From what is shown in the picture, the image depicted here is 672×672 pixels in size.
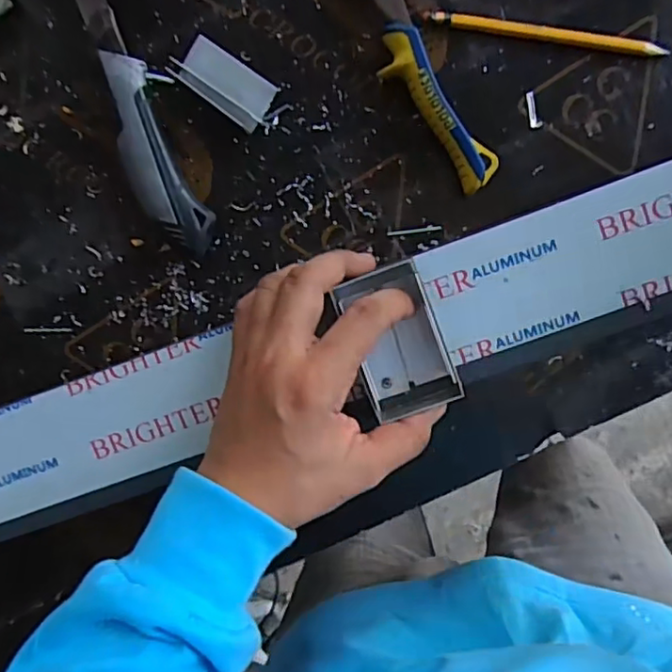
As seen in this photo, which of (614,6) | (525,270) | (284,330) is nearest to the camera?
(284,330)

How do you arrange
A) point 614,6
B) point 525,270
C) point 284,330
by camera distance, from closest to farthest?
point 284,330
point 525,270
point 614,6

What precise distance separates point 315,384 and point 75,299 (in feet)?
0.716

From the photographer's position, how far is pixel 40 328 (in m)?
0.417

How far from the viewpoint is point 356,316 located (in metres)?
0.288

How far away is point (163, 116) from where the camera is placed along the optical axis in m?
0.391

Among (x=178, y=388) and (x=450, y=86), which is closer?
(x=178, y=388)

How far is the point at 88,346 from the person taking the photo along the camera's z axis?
41.7 centimetres

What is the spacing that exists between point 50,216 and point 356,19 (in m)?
0.232

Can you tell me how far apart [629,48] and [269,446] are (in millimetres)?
314

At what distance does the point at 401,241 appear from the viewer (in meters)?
0.393

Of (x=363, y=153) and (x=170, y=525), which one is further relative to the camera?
(x=363, y=153)

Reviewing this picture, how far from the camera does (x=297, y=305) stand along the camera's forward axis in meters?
0.294

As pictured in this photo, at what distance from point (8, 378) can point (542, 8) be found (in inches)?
16.48

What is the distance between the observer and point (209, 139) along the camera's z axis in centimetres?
39.2

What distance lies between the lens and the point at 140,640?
0.262m

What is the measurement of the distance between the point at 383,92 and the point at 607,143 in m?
0.141

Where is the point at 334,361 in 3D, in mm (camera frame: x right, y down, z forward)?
(-1, 12, 283)

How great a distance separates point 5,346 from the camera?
0.418m

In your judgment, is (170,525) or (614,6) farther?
(614,6)

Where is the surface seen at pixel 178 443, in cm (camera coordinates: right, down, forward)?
(-9.0, 6.1, 35.1)

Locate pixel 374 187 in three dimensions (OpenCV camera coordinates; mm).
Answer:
(24, -94, 391)

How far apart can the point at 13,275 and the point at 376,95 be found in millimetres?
266
